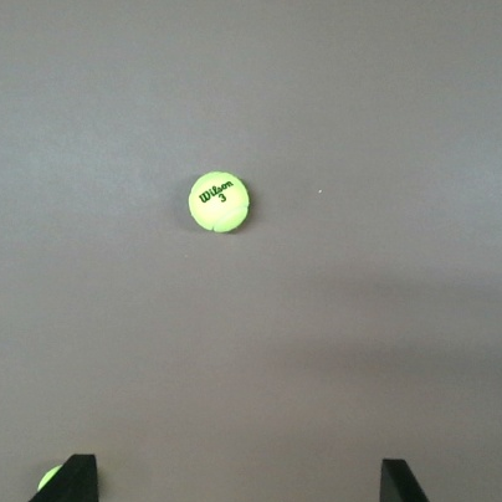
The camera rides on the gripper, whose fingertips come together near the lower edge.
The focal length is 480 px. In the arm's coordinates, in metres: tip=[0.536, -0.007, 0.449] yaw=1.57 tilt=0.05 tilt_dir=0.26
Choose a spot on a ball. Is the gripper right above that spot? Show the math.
Ball: pixel (218, 198)
Going straight down, the gripper lands at: (257, 304)
Error right in the image: about -0.040 m
Error up in the image: about 0.129 m
Image right, in the arm's axes = (cos(yaw), sin(yaw)) = (cos(1.57), sin(1.57)) = (0.001, 1.000)
Image up, in the arm's axes = (-sin(yaw), cos(yaw)) = (-1.000, 0.001)
Move = error right * image right + error up * image up = -0.040 * (0.001, 1.000) + 0.129 * (-1.000, 0.001) = (-0.129, -0.040) m
New position = tip + move = (0.536, -0.007) + (-0.129, -0.040) = (0.407, -0.047) m
Distance to move = sqrt((-0.129)^2 + (-0.040)^2) = 0.135 m
Lined up (within 0.02 m)? 0.135 >= 0.02, so no
